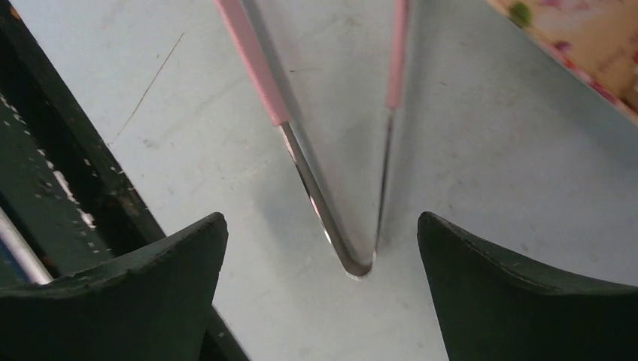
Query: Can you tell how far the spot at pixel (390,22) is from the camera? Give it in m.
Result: 0.154
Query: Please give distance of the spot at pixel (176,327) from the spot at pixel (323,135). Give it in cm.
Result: 10.6
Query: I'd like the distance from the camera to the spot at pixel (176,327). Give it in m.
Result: 0.100
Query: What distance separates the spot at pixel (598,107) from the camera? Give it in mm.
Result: 150
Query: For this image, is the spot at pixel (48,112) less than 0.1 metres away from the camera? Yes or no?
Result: no
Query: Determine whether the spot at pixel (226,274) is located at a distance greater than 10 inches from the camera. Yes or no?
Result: no
